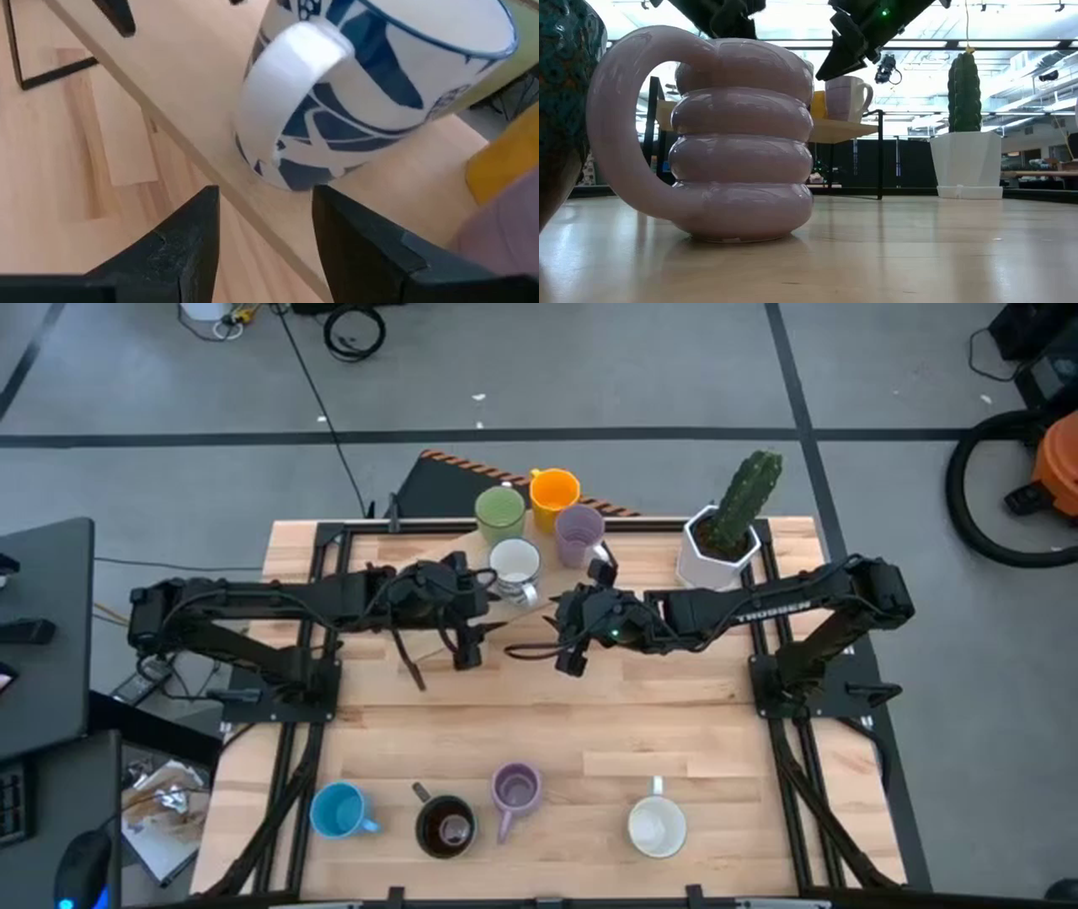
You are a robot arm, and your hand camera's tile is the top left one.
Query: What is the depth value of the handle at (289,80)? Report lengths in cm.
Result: Roughly 11.1 centimeters.
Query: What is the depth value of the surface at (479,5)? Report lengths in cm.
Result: Roughly 14.4 centimeters.
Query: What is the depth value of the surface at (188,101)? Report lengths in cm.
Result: Roughly 20.1 centimeters.
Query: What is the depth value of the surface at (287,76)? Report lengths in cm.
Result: Roughly 11.1 centimeters.
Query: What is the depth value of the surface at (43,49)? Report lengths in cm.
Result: Roughly 35.5 centimeters.
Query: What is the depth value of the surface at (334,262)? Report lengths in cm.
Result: Roughly 9.2 centimeters.
